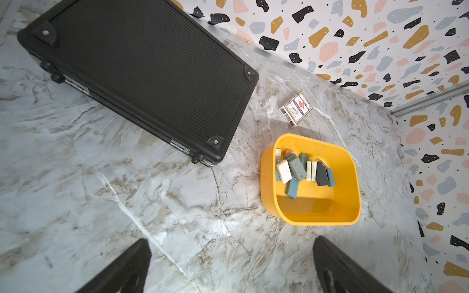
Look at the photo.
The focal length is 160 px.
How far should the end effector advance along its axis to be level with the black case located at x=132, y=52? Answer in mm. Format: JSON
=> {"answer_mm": 222}
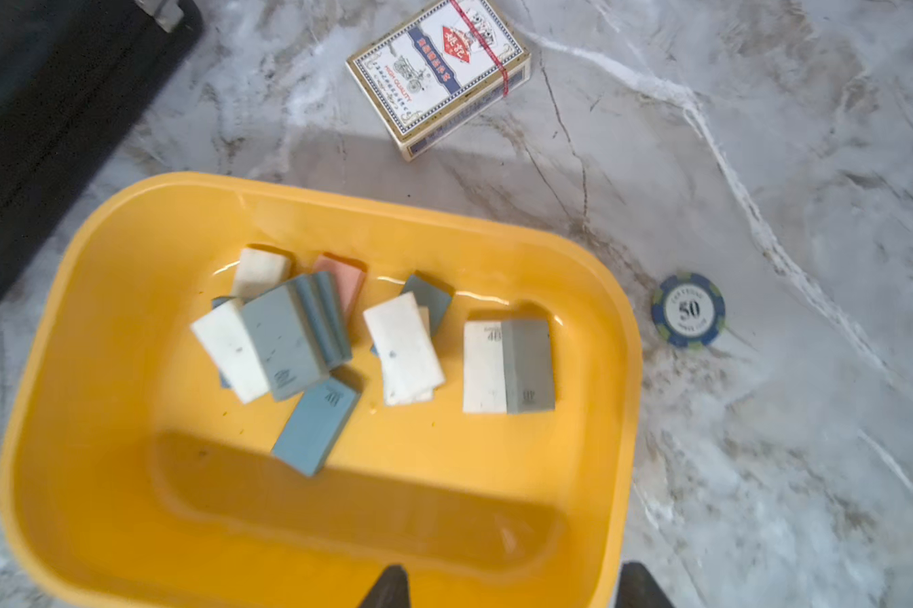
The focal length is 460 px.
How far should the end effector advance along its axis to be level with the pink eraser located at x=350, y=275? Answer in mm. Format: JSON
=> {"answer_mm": 162}
